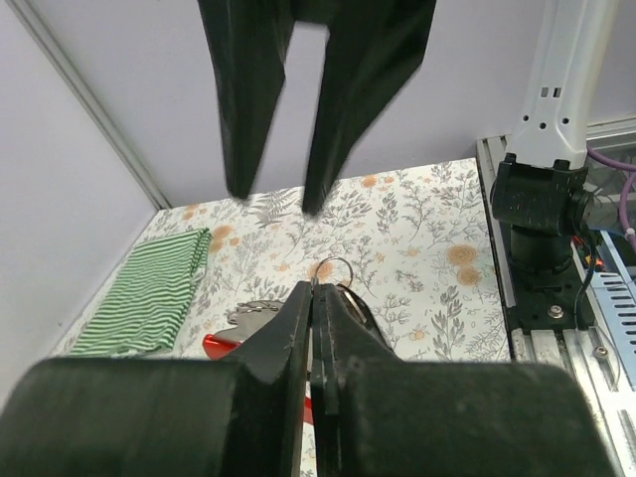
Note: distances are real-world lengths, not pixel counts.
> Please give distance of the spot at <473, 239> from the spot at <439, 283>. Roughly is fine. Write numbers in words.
Nine centimetres
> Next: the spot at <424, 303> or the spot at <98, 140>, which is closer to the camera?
The spot at <424, 303>
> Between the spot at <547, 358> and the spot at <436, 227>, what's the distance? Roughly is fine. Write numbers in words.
Twenty-four centimetres
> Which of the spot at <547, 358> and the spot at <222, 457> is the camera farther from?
The spot at <547, 358>
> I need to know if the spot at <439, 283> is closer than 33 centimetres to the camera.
No
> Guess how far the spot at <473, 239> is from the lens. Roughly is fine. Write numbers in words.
Fifty-three centimetres
